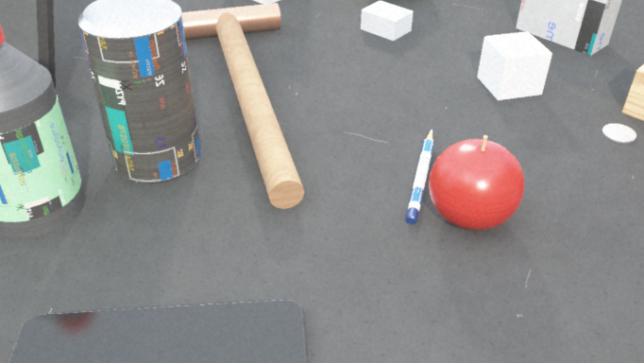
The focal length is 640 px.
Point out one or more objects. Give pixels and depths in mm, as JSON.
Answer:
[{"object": "cube", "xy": [514, 65], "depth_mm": 544}, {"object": "can", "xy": [143, 84], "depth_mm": 415}, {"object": "bottle", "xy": [7, 130], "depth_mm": 374}, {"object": "box", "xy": [569, 7], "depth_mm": 626}]

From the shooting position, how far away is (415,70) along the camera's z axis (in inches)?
23.91

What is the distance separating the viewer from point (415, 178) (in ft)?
1.562

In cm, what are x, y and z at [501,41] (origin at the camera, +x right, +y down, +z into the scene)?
(15.8, -12.3, 56.2)

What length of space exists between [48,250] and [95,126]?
0.147 metres

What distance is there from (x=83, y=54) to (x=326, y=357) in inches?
16.92

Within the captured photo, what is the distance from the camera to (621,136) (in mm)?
518

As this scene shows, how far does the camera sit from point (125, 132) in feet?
1.437

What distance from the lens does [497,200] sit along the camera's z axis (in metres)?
0.397

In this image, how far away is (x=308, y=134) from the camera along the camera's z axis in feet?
1.709

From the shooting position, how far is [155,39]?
402 mm

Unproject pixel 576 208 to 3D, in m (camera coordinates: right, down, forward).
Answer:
(0.180, 0.019, 0.450)

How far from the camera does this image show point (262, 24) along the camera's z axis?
0.657 m
